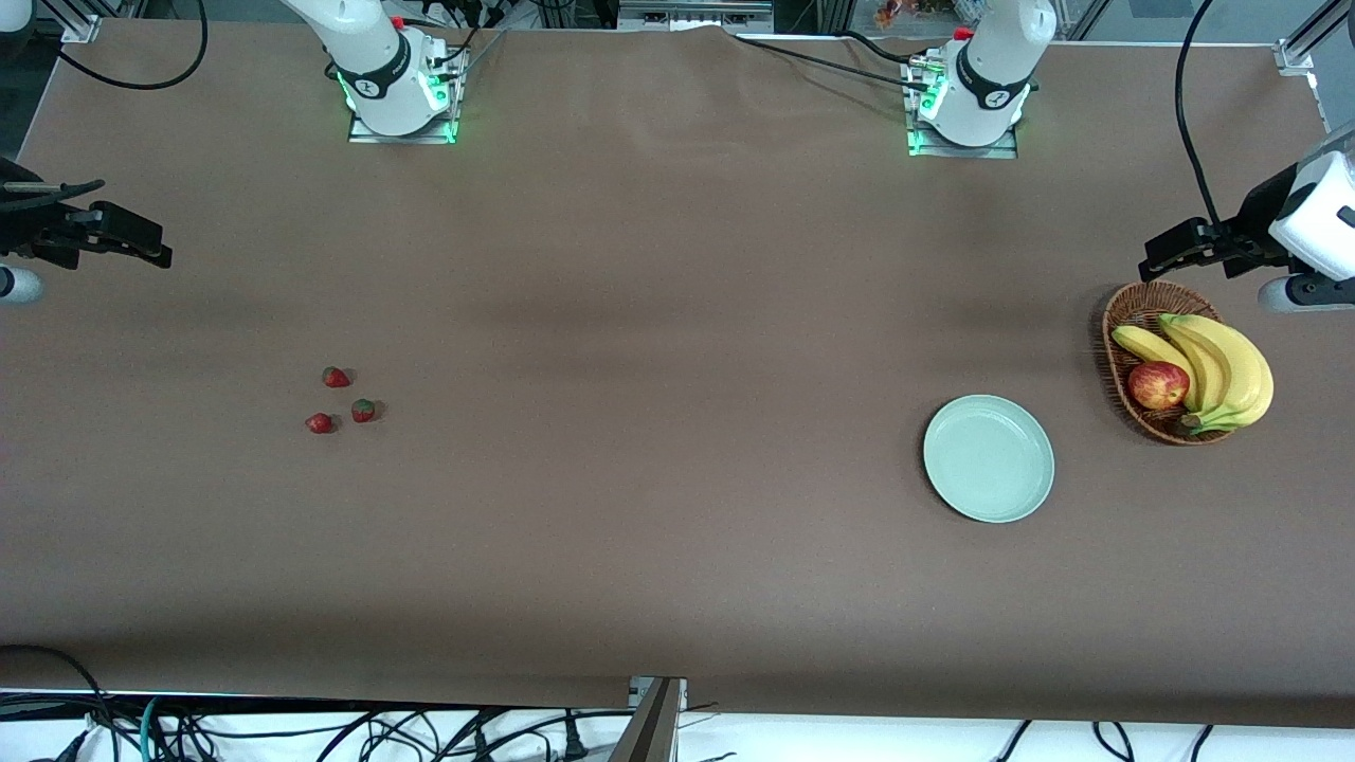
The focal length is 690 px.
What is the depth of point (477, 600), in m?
1.002
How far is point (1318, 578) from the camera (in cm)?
101.3
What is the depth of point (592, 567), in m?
1.015
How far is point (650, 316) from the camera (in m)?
1.147
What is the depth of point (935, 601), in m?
1.001
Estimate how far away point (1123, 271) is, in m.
1.172
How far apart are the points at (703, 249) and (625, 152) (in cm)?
23.2
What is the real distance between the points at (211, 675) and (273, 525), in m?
0.213
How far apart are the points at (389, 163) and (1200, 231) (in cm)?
119.4
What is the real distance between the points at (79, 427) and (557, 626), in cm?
82.2
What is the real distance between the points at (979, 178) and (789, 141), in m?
0.343
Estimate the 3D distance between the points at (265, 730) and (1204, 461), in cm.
143.5
